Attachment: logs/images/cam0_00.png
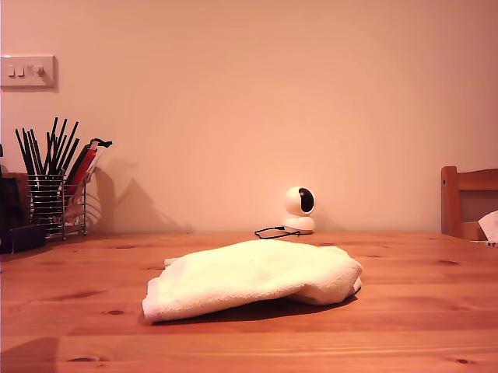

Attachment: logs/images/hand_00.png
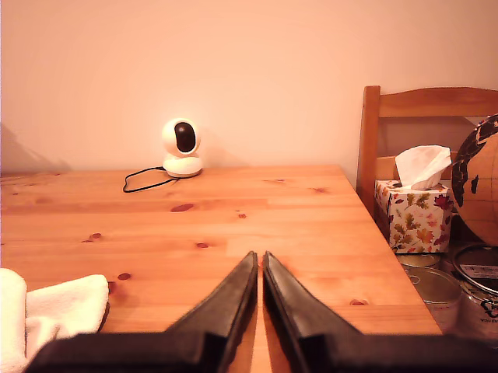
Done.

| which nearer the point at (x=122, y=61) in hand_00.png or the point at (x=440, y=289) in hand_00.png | The point at (x=440, y=289) in hand_00.png |
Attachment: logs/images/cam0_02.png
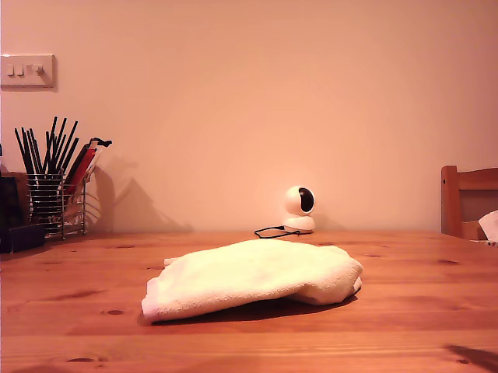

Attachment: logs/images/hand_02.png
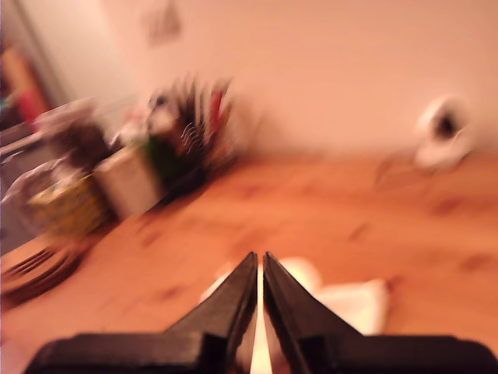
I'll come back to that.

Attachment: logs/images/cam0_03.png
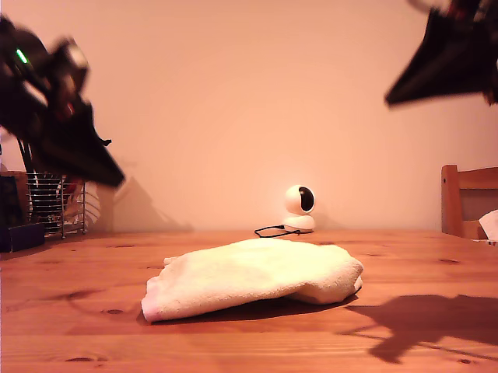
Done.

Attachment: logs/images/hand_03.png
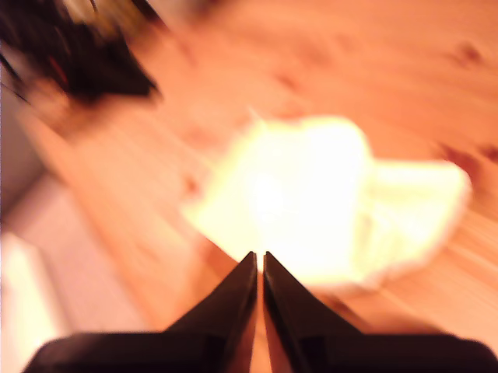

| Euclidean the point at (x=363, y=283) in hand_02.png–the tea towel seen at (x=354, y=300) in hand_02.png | 1.6 inches |
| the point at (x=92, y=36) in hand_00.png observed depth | 28.6 inches |
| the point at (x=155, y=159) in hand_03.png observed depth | 20.8 inches |
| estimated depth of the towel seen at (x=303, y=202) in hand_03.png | 14.6 inches |
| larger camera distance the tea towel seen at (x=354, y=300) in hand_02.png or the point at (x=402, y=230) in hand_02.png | The point at (x=402, y=230) in hand_02.png |
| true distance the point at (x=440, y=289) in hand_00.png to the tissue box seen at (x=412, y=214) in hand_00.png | 5.6 inches |
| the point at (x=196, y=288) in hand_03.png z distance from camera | 14.9 inches |
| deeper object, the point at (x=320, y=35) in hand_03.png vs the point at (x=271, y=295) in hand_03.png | The point at (x=320, y=35) in hand_03.png |
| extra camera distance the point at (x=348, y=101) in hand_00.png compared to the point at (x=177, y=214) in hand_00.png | 6.3 inches |
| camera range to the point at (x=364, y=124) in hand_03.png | 15.2 inches |
